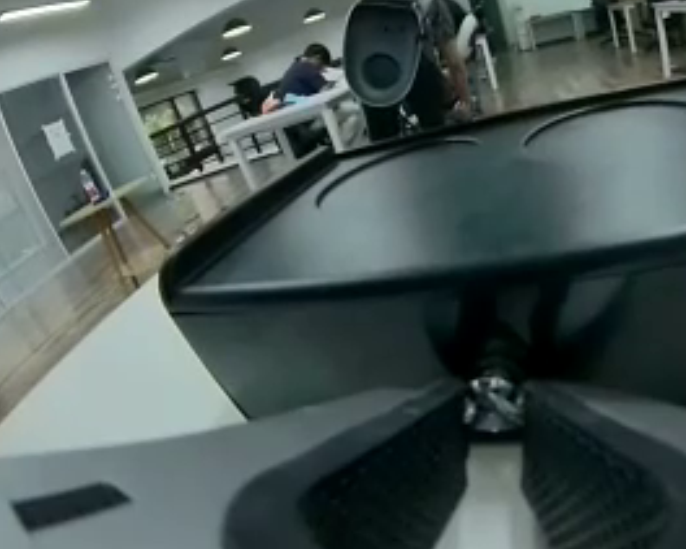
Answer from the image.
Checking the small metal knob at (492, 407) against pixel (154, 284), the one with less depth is the small metal knob at (492, 407).
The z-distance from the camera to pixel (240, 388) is 17.4 centimeters.
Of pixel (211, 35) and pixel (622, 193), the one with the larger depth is pixel (211, 35).
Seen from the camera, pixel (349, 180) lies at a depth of 19.6 centimeters.
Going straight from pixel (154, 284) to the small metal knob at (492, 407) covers 40.2 centimeters.
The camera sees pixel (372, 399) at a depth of 10.2 centimeters.
